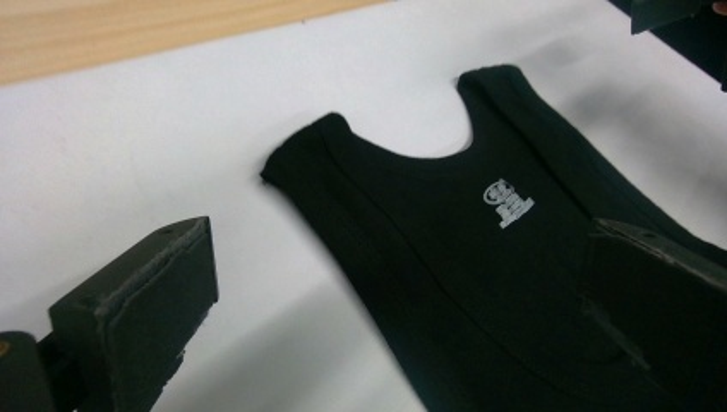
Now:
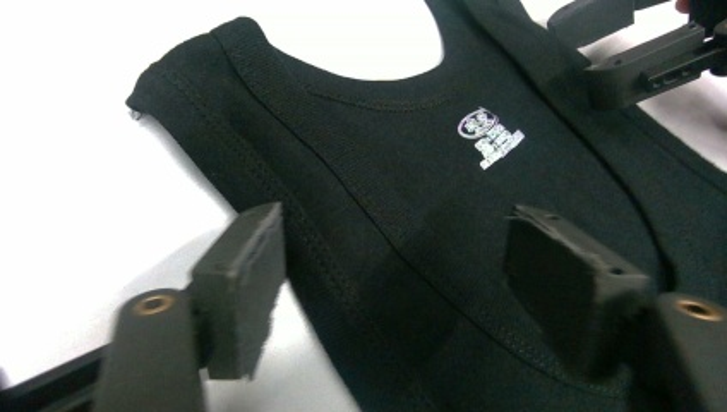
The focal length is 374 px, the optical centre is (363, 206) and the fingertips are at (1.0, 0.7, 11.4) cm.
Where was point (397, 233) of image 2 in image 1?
[442, 274]
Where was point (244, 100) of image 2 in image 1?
[336, 174]
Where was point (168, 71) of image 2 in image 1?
[288, 153]
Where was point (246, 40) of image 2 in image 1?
[336, 130]
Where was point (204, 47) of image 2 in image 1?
[310, 136]
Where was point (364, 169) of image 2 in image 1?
[418, 226]
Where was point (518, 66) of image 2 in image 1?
[531, 146]
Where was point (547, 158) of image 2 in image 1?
[551, 221]
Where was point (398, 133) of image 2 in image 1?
[440, 199]
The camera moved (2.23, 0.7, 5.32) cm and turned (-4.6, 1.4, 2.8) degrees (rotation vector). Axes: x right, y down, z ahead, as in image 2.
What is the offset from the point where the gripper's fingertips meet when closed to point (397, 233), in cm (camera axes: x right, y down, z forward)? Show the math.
Match in image 1: (442, 274)
Lens distortion: small
Without the rotation = (442, 274) rotated by (4.6, -1.4, -2.8) degrees = (434, 239)
Disparity in x = 434 - 397 = 37 px
Pixels from centre = 434 - 363 = 71 px
Depth = (focal length * move right - pixels from centre * move ahead) / disparity = (374 * 2.23 - 71 * 5.32) / 37 = (834.02 - 377.72) / 37 = 456.3 / 37 = 12.3 cm
Right of the camera = (x - centre x) * depth / focal length = (397 - 363) * 12.3 / 374 = 1.1 cm
Down from the camera = (y - centre y) * depth / focal length = (233 - 206) * 12.3 / 374 = 0.9 cm
From the fingertips = (right, down, depth) - fingertips = (1.1, 0.9, 12.3) - (1.0, 0.7, 11.4) = (0.1, 0.2, 0.9) cm
Between the fingers? maybe
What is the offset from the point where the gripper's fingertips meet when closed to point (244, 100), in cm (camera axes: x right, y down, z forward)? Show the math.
Match in image 1: (336, 174)
Lens distortion: small
Without the rotation = (336, 174) rotated by (4.6, -1.4, -2.8) degrees = (324, 145)
Disparity in x = 324 - 244 = 80 px
Pixels from centre = 324 - 363 = -39 px
Depth = (focal length * move right - pixels from centre * move ahead) / disparity = (374 * 2.23 - (-39) * 5.32) / 80 = (834.02 - (-207.48)) / 80 = 1041.5 / 80 = 13.0 cm
Right of the camera = (x - centre x) * depth / focal length = (244 - 363) * 13.0 / 374 = -4.1 cm
Down from the camera = (y - centre y) * depth / focal length = (100 - 206) * 13.0 / 374 = -3.7 cm
From the fingertips = (right, down, depth) - fingertips = (-4.1, -3.7, 13.0) - (1.0, 0.7, 11.4) = (-5.1, -4.4, 1.6) cm
Between the fingers? no
